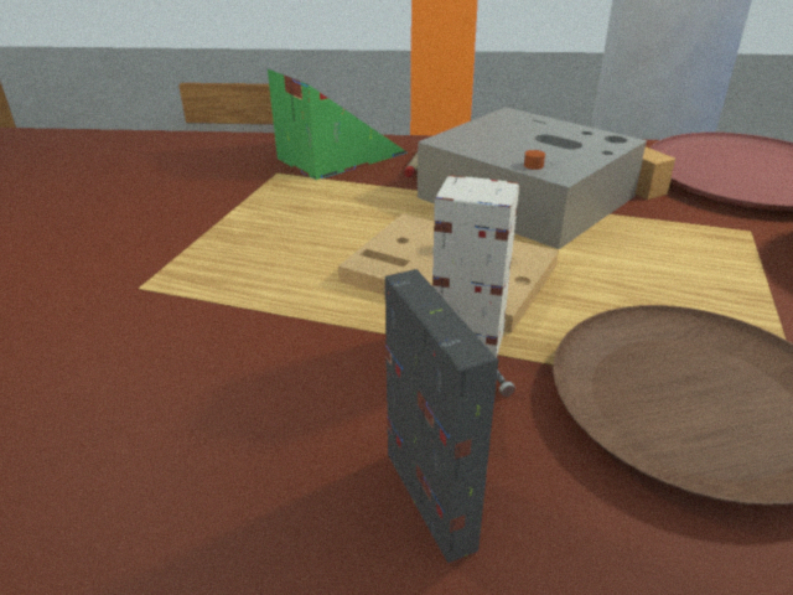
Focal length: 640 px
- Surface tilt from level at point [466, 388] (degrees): 90 degrees
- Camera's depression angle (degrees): 33 degrees
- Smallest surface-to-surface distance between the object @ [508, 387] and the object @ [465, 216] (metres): 0.011 meters
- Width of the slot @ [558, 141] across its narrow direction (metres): 0.033 meters
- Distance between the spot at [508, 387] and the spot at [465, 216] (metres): 0.142 meters
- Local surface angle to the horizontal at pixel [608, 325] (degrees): 28 degrees
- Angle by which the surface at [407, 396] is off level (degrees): 90 degrees
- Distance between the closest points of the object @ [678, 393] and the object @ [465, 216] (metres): 0.048 meters
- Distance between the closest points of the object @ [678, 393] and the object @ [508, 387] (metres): 0.032 meters
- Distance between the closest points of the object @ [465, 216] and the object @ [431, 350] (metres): 0.112 meters
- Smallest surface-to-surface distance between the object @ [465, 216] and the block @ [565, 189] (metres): 0.178 meters
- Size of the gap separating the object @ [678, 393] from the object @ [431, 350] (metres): 0.111 meters
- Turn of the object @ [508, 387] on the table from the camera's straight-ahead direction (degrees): 16 degrees
